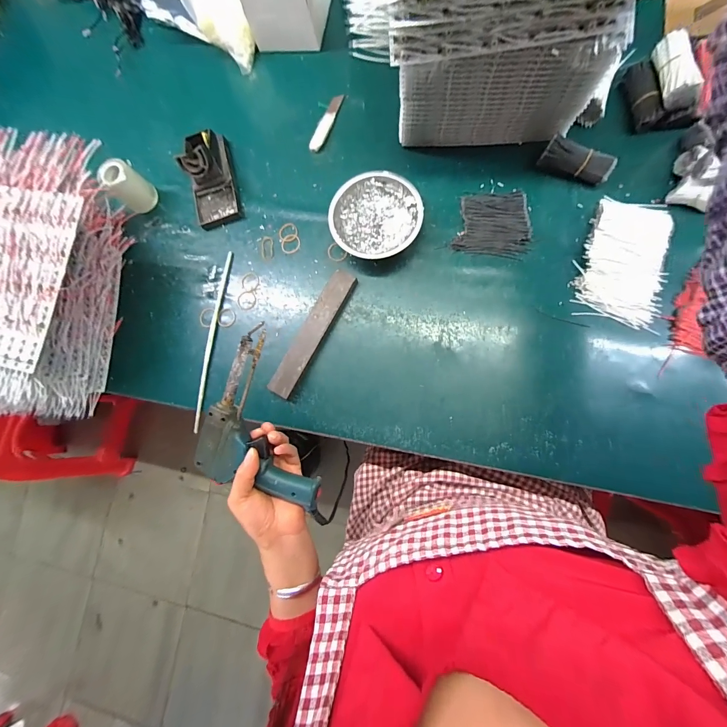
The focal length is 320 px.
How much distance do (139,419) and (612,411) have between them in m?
1.40

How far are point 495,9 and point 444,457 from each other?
47.1 cm

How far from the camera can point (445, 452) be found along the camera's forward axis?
423 mm

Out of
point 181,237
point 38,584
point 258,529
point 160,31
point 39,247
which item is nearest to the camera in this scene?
point 258,529

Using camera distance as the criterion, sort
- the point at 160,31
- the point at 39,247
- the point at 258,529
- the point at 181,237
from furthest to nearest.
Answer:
the point at 160,31 → the point at 181,237 → the point at 39,247 → the point at 258,529

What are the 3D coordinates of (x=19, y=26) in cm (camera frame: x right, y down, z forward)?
(-69.8, -68.5, 65.5)

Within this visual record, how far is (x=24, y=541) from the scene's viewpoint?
3.822ft

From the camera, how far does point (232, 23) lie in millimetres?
508

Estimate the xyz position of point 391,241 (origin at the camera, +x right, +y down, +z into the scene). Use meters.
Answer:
(0.041, -0.176, 0.466)

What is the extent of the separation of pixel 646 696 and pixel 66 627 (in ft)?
5.72

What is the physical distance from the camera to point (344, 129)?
1.667 feet

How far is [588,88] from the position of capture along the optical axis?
1.237ft

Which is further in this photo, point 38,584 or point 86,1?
point 38,584

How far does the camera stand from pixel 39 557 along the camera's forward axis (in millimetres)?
1174

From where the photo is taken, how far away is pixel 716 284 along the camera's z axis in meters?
0.22

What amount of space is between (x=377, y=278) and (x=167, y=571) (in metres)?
1.36

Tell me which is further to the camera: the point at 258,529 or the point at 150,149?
the point at 150,149

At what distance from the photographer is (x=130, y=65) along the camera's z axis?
1.921ft

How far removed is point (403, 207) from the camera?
466 mm

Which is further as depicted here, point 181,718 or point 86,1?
point 181,718

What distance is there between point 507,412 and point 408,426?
0.13 m

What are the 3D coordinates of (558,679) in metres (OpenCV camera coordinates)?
(0.092, 0.149, 0.152)

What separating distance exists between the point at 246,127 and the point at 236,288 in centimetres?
28.1
